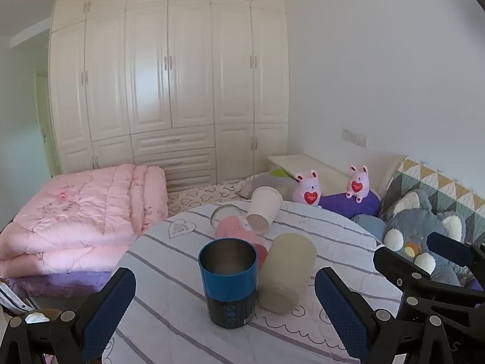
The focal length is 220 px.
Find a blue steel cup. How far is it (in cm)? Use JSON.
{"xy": [229, 287], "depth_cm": 20.7}
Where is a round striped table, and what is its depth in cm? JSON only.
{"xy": [228, 355], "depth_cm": 21.0}
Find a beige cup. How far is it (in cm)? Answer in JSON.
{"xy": [285, 272], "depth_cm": 25.6}
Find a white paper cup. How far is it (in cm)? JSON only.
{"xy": [264, 207], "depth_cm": 42.8}
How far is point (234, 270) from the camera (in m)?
0.260
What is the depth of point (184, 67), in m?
1.585
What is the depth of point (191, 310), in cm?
27.2
